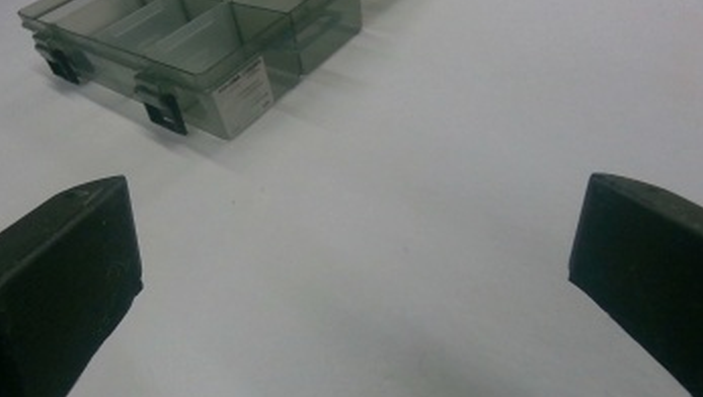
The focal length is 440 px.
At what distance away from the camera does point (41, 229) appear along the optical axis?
6.2 centimetres

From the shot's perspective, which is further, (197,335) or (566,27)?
(566,27)

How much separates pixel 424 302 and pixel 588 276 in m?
0.071

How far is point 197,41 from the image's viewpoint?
0.784 ft

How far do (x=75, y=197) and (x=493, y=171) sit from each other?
0.160m

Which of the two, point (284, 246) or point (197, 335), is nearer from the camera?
point (197, 335)

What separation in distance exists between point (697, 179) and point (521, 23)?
0.136m

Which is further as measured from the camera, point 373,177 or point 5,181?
point 5,181

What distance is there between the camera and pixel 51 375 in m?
0.060

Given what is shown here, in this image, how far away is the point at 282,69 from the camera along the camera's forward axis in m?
0.237

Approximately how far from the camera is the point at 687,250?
2.78 inches

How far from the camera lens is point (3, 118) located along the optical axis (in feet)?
0.890

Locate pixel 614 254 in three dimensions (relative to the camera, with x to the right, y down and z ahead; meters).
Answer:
(0.048, 0.010, 0.084)

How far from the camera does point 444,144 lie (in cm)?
20.5

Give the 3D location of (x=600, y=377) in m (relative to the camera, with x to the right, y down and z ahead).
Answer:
(0.072, 0.052, 0.132)

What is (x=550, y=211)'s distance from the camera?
0.174 meters

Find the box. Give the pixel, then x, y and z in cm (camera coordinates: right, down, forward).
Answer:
[199,33], at (-8.4, -9.2, 23.8)

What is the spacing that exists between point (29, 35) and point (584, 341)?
1.469ft
